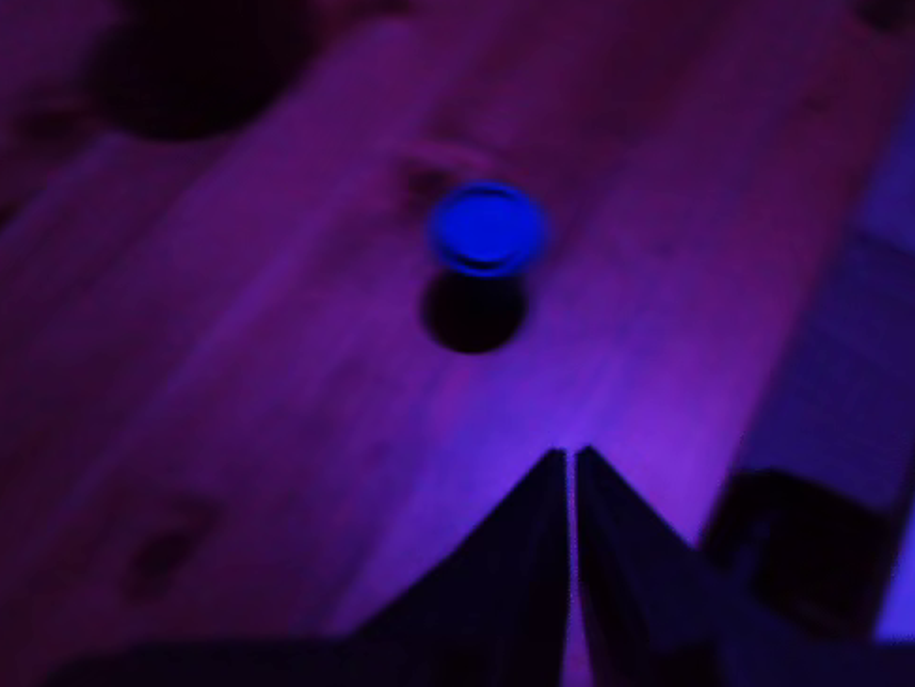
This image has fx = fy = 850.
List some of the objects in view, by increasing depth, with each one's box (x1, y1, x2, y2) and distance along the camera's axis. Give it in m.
dark cup: [424, 181, 548, 352]; 0.275 m
blue bottle cap: [431, 181, 546, 277]; 0.277 m

